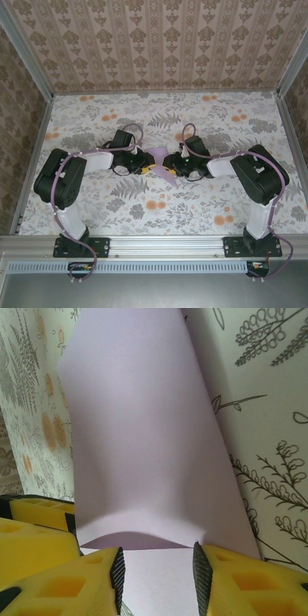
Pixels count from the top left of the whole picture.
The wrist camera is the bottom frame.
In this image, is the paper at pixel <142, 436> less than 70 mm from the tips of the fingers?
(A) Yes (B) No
A

